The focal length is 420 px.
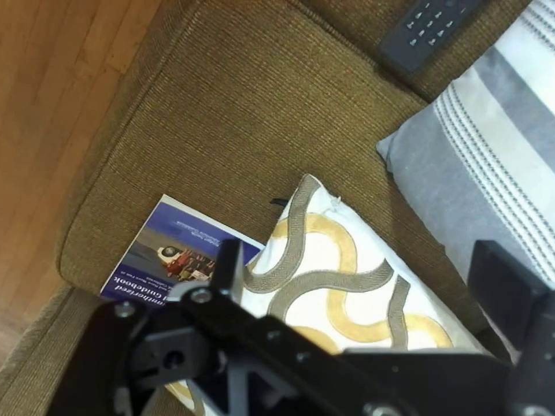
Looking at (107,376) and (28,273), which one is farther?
(28,273)

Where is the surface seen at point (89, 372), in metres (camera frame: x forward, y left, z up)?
(0.086, 0.038, -0.034)

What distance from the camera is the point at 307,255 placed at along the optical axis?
0.482m

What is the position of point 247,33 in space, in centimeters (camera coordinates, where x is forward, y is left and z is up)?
(39.7, 2.8, 16.4)

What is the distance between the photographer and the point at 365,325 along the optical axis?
48.5 centimetres

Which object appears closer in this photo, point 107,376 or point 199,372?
point 107,376

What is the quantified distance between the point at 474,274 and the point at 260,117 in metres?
0.319

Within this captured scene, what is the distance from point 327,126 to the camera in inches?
17.30

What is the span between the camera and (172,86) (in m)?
0.433

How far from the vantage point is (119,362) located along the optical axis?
89mm

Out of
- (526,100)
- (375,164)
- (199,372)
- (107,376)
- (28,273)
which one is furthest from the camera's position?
(28,273)

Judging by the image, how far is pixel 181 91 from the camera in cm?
43.5

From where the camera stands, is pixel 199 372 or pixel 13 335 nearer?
pixel 199 372

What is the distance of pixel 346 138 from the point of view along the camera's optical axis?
445mm

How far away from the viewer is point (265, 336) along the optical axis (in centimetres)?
9.1

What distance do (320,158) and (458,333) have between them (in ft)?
0.846

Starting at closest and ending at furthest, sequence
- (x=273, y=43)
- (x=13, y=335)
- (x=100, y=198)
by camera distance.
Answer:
(x=273, y=43) < (x=100, y=198) < (x=13, y=335)

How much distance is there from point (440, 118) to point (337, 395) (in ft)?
1.224

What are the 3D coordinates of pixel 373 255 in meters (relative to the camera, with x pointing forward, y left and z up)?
(0.484, -0.109, -0.054)

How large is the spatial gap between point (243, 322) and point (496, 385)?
0.054 m

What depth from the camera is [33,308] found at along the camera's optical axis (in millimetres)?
1597

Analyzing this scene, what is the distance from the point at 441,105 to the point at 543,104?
96 millimetres

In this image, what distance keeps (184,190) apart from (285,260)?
14.8 centimetres
